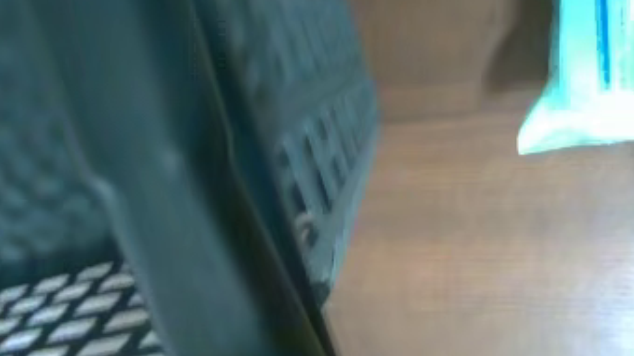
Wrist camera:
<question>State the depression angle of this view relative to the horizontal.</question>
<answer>67°</answer>
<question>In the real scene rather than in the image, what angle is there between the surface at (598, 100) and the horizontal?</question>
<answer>12°</answer>
